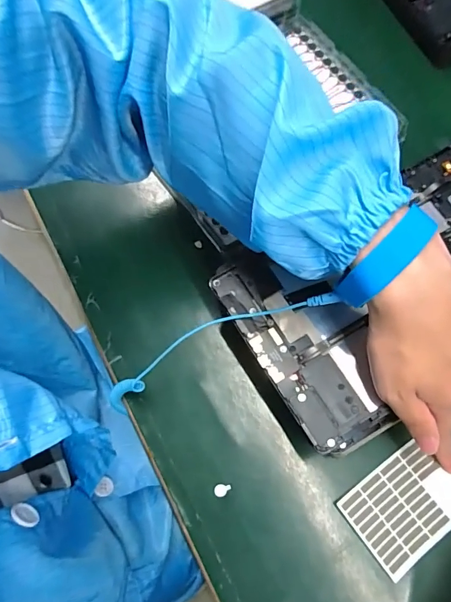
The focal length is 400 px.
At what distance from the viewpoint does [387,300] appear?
215 mm

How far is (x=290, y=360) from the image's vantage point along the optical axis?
0.273m

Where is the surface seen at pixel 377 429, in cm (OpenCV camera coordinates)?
(11.5, 9.8, 27.8)

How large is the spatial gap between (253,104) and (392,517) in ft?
0.923

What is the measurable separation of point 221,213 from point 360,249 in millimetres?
99

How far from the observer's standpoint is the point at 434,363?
0.220 m

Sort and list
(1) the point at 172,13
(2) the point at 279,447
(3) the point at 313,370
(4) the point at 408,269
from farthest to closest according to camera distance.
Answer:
(2) the point at 279,447 → (3) the point at 313,370 → (1) the point at 172,13 → (4) the point at 408,269

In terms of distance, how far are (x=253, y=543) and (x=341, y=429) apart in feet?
0.369

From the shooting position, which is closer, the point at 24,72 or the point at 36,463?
the point at 24,72

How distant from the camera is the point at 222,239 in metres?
0.376

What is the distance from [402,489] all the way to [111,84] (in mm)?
321

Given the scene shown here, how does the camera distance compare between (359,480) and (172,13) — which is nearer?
(172,13)

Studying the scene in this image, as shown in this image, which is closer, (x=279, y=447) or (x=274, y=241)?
(x=274, y=241)

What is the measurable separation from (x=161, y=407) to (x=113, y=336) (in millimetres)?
73

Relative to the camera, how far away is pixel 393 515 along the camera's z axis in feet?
0.873

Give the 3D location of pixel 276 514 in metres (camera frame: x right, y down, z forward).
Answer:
(0.040, 0.165, 0.278)

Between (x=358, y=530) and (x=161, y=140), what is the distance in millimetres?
295

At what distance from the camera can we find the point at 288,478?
289mm

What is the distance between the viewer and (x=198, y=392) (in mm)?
322

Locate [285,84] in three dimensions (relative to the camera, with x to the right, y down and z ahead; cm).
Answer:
(3.0, -9.4, 20.9)

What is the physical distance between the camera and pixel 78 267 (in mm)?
380

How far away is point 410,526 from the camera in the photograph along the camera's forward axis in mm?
261

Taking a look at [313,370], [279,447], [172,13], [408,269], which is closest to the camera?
[408,269]
